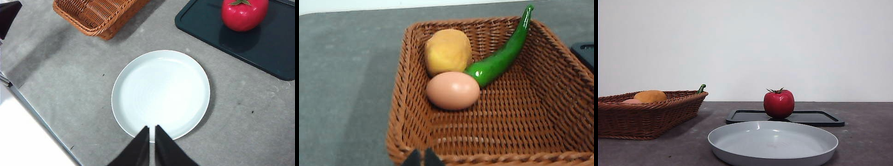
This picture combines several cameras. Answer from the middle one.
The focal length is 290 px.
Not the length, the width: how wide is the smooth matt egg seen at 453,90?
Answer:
Around 0.059 m
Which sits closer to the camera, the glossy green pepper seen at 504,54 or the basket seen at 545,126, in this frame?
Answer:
The basket
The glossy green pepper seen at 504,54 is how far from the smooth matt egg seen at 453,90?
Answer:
Around 0.113 m
